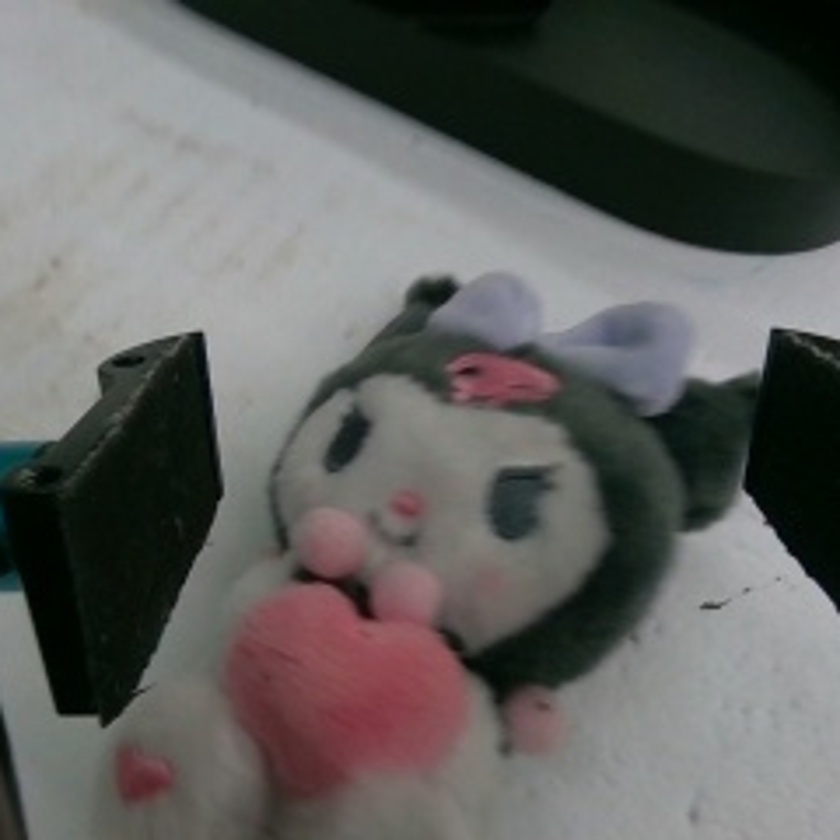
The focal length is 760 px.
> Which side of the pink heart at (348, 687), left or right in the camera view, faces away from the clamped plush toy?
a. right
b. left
b
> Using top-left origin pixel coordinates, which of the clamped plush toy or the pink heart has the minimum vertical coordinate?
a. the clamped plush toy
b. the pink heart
a
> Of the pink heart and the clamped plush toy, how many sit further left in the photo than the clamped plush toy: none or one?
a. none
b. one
b
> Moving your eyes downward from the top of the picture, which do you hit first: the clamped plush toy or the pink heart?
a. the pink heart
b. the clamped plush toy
b
